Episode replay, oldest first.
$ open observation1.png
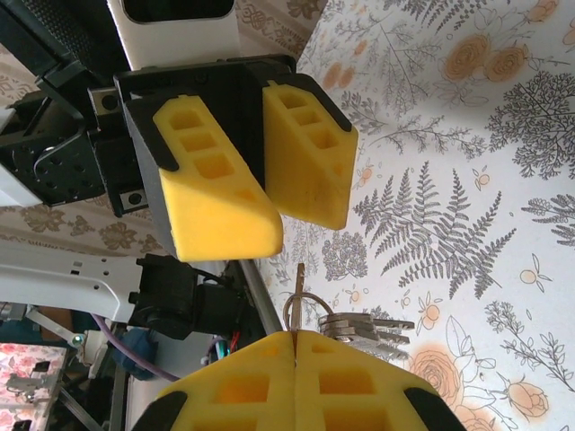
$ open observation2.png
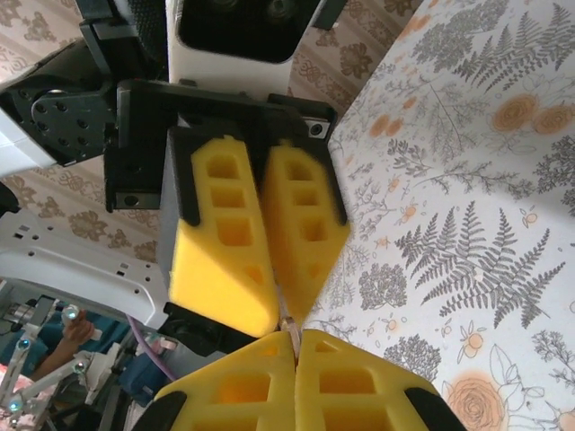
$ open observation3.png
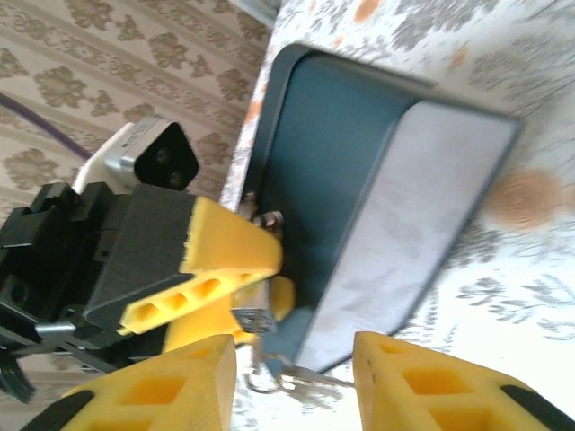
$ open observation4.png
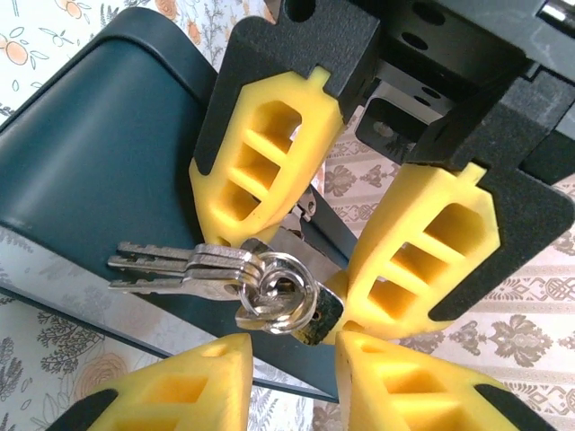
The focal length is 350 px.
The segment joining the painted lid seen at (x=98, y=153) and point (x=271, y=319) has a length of 5.6 cm.
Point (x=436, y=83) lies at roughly 9.5 cm from the camera.
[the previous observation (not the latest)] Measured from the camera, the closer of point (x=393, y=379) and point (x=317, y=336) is point (x=393, y=379).
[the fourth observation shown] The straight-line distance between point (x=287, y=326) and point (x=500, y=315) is 54.0 cm.
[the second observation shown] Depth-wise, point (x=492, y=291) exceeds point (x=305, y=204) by 13.0 cm.
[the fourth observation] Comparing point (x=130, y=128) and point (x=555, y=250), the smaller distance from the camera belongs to point (x=130, y=128).
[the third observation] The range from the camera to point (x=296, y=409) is 33.9 cm.
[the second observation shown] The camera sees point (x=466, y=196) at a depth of 31.9 cm.
